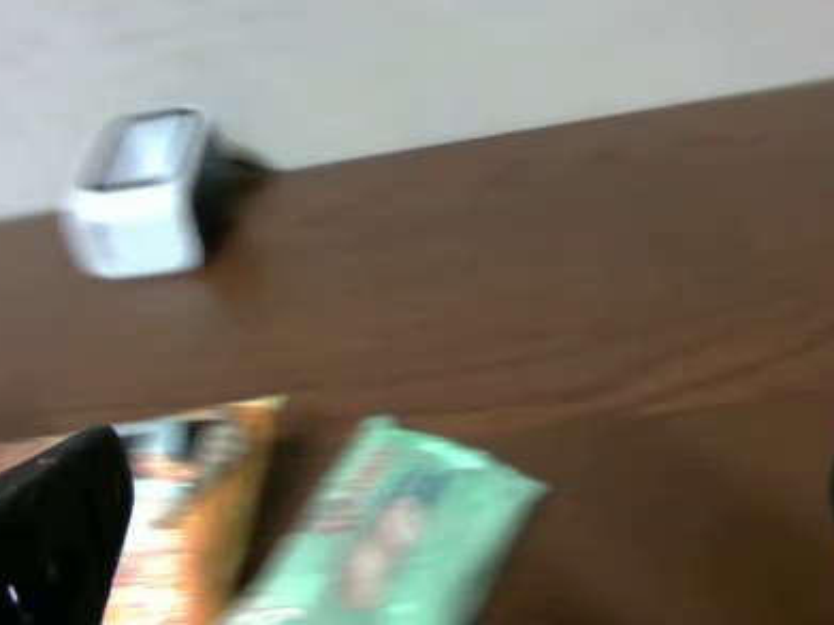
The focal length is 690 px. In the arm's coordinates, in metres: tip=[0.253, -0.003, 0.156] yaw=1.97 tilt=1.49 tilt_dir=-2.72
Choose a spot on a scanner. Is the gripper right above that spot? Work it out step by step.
Scanner: at (139, 195)
Going straight down, the gripper lands: below the picture
Offset right in the picture: about -0.250 m
Offset up in the picture: about 0.358 m
Picture right, in the arm's axes = (cos(yaw), sin(yaw)) = (cos(1.97), sin(1.97)) = (-0.389, 0.921)
Picture up, in the arm's axes = (-sin(yaw), cos(yaw)) = (-0.921, -0.389)
Move = offset right * picture right + offset up * picture up = -0.250 * (-0.389, 0.921) + 0.358 * (-0.921, -0.389) = (-0.232, -0.370) m
Goal = tip + move = (0.253, -0.003) + (-0.232, -0.370) = (0.021, -0.373) m
Distance to move = sqrt((-0.232)^2 + (-0.370)^2) = 0.437 m
Lined up (within 0.02 m)? 0.437 >= 0.02, so no
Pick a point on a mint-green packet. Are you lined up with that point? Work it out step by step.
Mint-green packet: at (395, 530)
Going straight down, the gripper lands: below the picture
Offset right in the picture: about -0.051 m
Offset up in the picture: about 0.097 m
Picture right, in the arm's axes = (cos(yaw), sin(yaw)) = (cos(1.97), sin(1.97)) = (-0.389, 0.921)
Picture up, in the arm's axes = (-sin(yaw), cos(yaw)) = (-0.921, -0.389)
Move = offset right * picture right + offset up * picture up = -0.051 * (-0.389, 0.921) + 0.097 * (-0.921, -0.389) = (-0.069, -0.085) m
Goal = tip + move = (0.253, -0.003) + (-0.069, -0.085) = (0.184, -0.088) m
Distance to move = sqrt((-0.069)^2 + (-0.085)^2) = 0.109 m
Lined up (within 0.02 m)? 0.109 >= 0.02, so no
